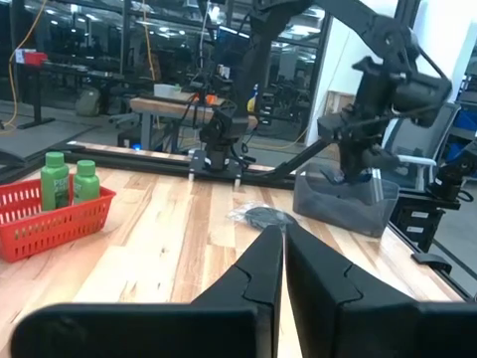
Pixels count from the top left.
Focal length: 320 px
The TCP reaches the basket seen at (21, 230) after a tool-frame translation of 0.281 metres left, 0.121 metres down and 0.227 metres forward.
